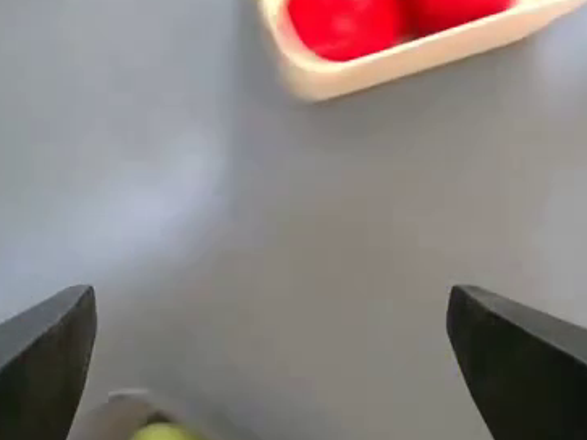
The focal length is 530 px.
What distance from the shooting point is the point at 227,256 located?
333mm

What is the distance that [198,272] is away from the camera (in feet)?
1.082

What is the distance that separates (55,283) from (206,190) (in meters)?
0.113

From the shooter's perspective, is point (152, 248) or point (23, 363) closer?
point (23, 363)

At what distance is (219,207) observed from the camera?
0.335m

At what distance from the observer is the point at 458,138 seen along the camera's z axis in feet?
1.164

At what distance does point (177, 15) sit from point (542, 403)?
1.076 feet

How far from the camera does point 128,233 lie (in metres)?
0.327

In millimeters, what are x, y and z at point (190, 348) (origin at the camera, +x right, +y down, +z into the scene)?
(-66, 81, 326)

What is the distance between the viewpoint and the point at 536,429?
8.5 cm

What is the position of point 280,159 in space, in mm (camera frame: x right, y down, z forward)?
(-9, -39, 342)

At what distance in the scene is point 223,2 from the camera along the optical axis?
34.7 centimetres

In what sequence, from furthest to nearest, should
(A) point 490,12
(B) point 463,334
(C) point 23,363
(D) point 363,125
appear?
(D) point 363,125, (A) point 490,12, (B) point 463,334, (C) point 23,363

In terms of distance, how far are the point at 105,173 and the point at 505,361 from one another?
0.289 m

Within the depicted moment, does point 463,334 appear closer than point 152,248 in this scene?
Yes

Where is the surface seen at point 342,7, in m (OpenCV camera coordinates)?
(0.025, -0.113, 0.285)

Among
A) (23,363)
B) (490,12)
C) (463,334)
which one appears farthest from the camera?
(490,12)

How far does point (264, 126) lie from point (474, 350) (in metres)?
0.261

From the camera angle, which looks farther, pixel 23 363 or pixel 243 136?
pixel 243 136

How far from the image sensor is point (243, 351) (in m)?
0.330

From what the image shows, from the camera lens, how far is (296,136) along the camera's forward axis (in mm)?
344

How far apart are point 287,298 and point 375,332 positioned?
6.1cm

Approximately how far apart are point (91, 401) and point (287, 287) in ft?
0.471
